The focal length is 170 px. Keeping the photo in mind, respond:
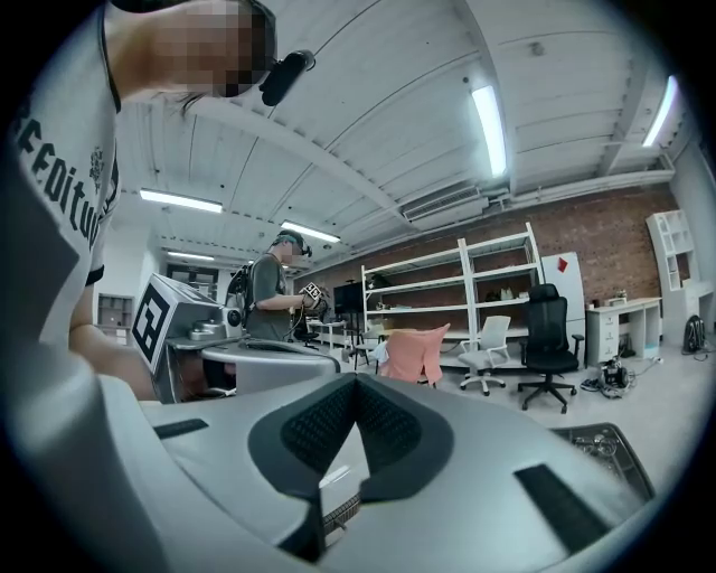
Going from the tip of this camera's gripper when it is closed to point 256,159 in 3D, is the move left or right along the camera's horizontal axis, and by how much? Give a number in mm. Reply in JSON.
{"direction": "left", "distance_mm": 1175}

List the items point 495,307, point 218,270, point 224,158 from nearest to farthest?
point 224,158
point 495,307
point 218,270

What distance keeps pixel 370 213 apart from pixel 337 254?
201.6 cm

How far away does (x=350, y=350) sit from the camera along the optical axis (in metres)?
3.174

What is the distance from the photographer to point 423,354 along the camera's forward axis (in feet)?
4.443

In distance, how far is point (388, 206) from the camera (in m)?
2.477

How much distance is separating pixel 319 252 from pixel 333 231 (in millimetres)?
1134

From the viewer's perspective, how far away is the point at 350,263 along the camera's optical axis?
4.512 m

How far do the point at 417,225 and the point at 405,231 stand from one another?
635 mm

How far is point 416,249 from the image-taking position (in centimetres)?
326.2

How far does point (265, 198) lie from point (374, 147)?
5.691 ft

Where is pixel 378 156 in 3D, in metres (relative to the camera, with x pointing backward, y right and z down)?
(-1.690, 0.220, -1.497)

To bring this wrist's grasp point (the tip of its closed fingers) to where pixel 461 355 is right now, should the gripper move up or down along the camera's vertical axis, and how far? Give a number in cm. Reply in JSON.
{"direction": "down", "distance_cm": 82.7}

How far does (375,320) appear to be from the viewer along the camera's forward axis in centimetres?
314.6

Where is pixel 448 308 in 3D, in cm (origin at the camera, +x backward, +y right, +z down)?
(-227.3, 128.6, 36.5)

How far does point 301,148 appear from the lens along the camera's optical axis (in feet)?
4.480

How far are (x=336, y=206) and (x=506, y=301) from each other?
286.2 cm

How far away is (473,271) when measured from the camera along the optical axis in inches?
97.25

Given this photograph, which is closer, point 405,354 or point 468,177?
point 405,354

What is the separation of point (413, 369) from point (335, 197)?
250.2cm

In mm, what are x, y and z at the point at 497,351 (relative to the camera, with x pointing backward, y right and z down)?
(-1445, 1488, 745)

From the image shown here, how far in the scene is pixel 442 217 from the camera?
257.9 centimetres

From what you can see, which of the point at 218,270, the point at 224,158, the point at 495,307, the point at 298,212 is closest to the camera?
the point at 224,158

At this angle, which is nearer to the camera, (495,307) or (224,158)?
(224,158)

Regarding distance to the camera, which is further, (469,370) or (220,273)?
(220,273)

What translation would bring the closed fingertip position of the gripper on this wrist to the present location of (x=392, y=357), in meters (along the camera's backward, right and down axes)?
(-1.322, 0.297, 0.618)

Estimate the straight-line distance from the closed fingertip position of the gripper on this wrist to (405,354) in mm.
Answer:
1447
